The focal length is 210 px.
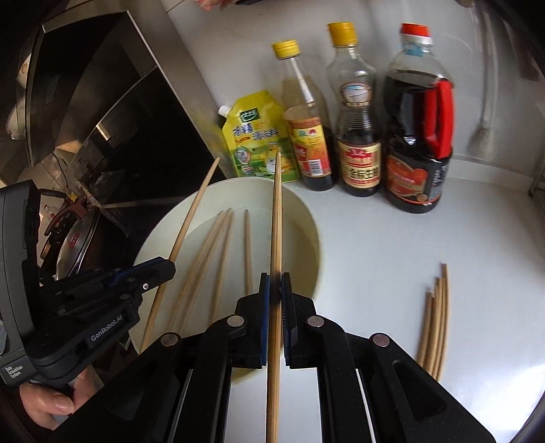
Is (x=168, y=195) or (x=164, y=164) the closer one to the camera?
(x=164, y=164)

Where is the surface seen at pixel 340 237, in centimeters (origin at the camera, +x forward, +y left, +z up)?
(28.9, -9.4, -0.7)

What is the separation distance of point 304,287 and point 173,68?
0.373m

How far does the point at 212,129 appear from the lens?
1.101ft

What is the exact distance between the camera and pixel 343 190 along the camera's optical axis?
1.112 feet

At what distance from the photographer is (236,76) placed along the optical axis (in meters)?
0.277

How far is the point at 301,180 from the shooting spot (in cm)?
38.5

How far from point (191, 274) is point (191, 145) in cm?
22.3

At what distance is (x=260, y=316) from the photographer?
0.275 feet

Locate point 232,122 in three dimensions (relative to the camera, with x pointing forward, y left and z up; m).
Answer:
(0.345, 0.077, 0.202)

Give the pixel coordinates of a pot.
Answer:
(75,245)

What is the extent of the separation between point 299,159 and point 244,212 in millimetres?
122

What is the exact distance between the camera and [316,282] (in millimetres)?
176

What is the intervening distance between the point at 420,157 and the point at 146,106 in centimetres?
42.6

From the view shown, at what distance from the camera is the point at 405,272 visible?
225mm

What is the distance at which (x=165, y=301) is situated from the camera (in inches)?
11.37

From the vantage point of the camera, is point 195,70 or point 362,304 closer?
point 362,304

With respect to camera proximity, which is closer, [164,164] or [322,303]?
[322,303]
